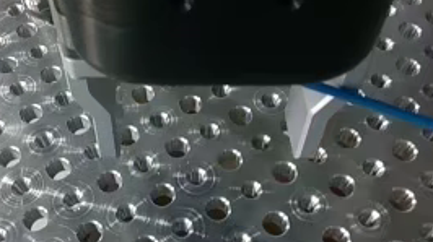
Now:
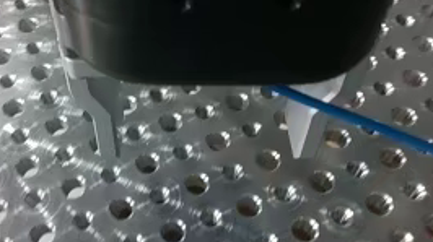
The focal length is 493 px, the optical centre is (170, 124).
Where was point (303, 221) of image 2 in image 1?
[333, 229]
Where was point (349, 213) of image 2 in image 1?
[375, 214]
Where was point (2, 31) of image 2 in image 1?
out of view
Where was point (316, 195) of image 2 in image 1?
[339, 201]
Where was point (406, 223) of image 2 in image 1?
[431, 215]
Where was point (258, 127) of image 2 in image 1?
[267, 139]
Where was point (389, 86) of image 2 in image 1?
[387, 80]
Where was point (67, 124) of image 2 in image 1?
[69, 165]
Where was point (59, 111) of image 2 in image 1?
[57, 152]
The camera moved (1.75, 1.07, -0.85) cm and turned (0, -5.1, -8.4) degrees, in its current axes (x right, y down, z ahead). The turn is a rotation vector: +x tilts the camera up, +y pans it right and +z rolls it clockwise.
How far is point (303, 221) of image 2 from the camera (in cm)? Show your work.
In image 1: (333, 229)
Lens distortion: small
Without the rotation = (333, 229) rotated by (0, 5.1, 8.4) degrees = (365, 259)
Parallax in x = 365 - 303 = 62 px
Pixels from centre = 365 - 170 = 195 px
Depth = (focal length * move right - pixels from centre * move ahead) / parallax = (493 * 1.75 - 195 * (-0.85)) / 62 = (862.75 - (-165.75)) / 62 = 1028.5 / 62 = 16.6 cm
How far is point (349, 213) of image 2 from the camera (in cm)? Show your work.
In image 1: (375, 214)
Lens distortion: small
Without the rotation = (375, 214) rotated by (0, 5.1, 8.4) degrees = (412, 251)
Parallax in x = 412 - 349 = 63 px
Pixels from centre = 412 - 170 = 242 px
Depth = (focal length * move right - pixels from centre * move ahead) / parallax = (493 * 1.75 - 242 * (-0.85)) / 63 = (862.75 - (-205.7)) / 63 = 1068.45 / 63 = 17.0 cm
